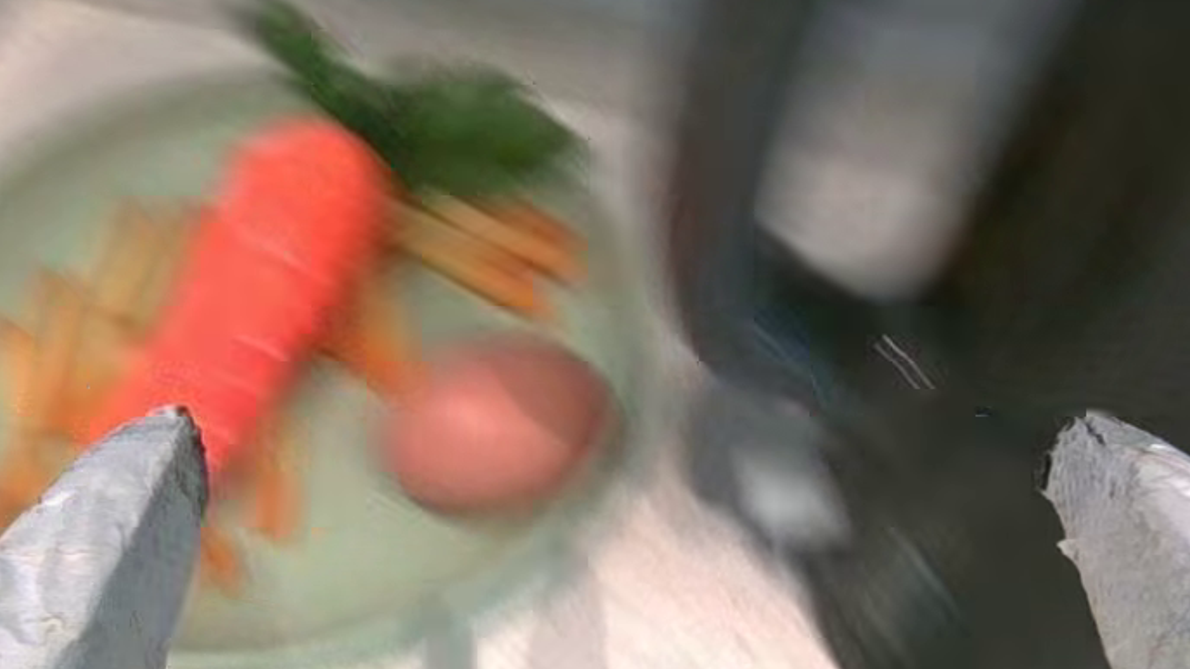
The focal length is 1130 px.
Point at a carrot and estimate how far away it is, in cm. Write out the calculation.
Position in the image: (282, 246)
Edges: (182, 265), (319, 340)
Apparent size = sqrt((319 - 182)^2 + (340 - 265)^2) = 156 px
Physical size: about 3.9 cm
Distance from the camera = focal length * physical size / apparent size = 1130 * 3.9 / 156 = 28.2 cm
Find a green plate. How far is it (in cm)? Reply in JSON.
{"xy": [383, 560], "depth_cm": 28.3}
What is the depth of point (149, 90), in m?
0.342
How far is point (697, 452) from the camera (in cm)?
30.8
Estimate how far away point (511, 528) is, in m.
0.280
